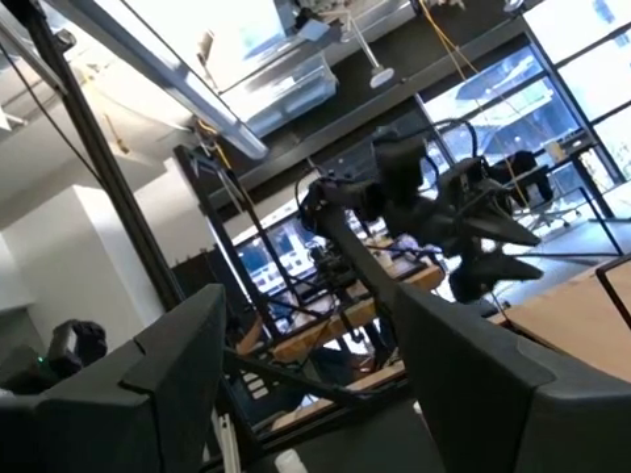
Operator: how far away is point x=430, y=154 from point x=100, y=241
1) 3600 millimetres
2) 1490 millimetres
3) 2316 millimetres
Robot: 1
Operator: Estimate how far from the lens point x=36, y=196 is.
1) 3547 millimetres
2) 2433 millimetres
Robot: 1
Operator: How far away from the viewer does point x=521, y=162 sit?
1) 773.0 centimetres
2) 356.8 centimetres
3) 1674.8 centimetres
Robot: 2
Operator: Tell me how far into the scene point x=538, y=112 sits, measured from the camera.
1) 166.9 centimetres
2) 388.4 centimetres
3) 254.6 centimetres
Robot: 2
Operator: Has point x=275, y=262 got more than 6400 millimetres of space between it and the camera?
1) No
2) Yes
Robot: 1
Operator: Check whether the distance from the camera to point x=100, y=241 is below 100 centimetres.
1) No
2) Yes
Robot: 1
